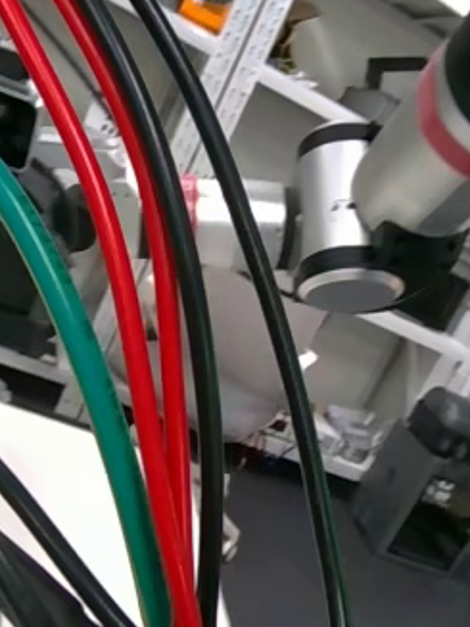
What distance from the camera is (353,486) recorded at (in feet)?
11.339

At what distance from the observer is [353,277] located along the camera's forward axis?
50.9 cm

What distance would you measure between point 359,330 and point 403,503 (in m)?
0.835

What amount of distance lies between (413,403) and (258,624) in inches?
59.20

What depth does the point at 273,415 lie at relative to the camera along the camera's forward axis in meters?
2.457

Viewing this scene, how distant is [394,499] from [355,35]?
1.880 m

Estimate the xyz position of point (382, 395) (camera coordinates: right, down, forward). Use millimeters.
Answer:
(702, 395, 3543)

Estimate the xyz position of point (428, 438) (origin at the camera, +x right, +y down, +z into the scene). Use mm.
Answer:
(805, 520, 3073)

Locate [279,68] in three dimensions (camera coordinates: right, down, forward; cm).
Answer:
(15.9, -86.4, 279.6)

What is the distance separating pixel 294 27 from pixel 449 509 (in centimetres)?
198.9

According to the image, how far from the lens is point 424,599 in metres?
2.812

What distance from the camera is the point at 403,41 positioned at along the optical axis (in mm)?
3108

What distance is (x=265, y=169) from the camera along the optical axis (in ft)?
10.473

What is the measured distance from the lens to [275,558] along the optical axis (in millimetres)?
2575

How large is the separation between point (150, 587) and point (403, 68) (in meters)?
3.124

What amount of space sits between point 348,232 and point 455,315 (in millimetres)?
2856

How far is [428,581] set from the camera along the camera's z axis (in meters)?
2.994

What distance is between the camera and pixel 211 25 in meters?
2.637
